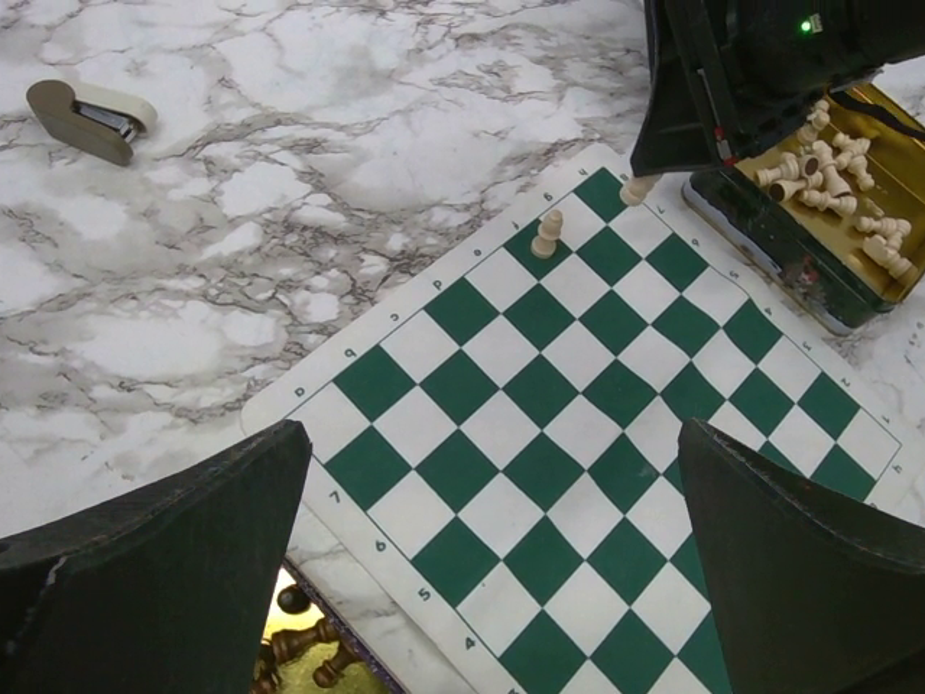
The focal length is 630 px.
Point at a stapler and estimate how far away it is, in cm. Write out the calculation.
Position in the image: (93, 116)
Endpoints: (75, 147), (100, 87)
Span in pixels = √((100 - 75)² + (147 - 87)²) = 65 px
True span ≈ 4.2 cm
Depth = focal length · true span / span in pixels = 630 · 4.2 / 65 = 40.7 cm
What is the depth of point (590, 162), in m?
0.480
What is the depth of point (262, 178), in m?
0.424
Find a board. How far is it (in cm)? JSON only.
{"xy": [492, 404], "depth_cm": 39.3}
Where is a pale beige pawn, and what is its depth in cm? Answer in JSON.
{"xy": [548, 237], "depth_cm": 42.2}
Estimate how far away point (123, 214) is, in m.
0.396
